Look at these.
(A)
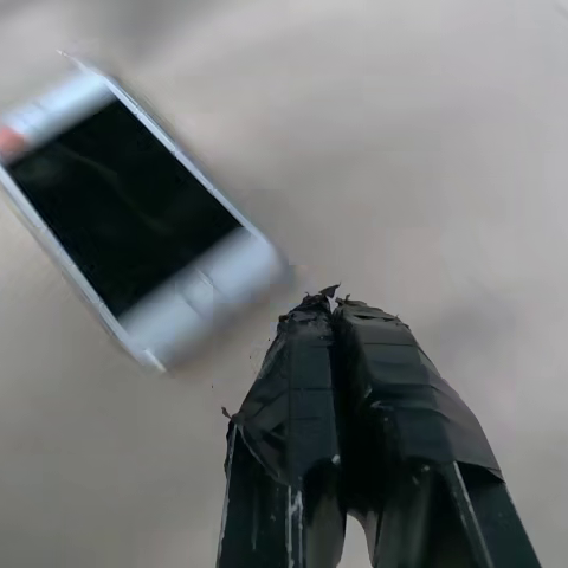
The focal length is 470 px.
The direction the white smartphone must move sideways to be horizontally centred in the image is right.
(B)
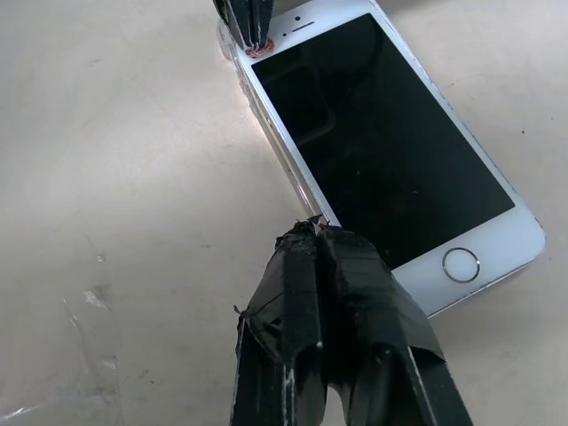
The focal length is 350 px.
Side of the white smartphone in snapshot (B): right.
